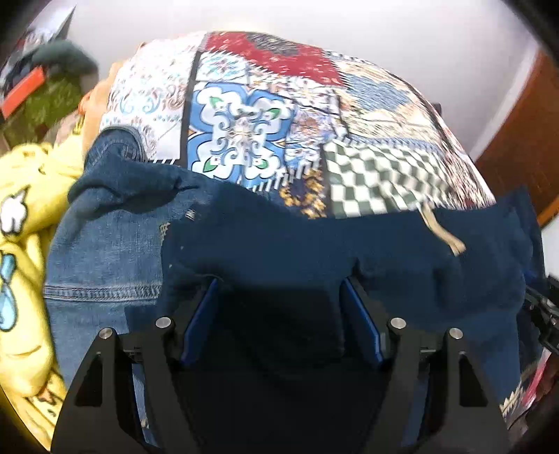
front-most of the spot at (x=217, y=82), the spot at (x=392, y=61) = spot at (x=217, y=82)
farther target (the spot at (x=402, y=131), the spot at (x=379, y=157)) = spot at (x=402, y=131)
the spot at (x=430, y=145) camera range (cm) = 22.0
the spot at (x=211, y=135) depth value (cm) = 20.5
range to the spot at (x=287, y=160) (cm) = 22.9
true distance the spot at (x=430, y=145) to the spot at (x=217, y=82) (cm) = 27.8
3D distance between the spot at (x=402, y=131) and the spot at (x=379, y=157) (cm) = 8.7
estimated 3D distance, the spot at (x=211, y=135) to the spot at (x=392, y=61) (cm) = 121.0
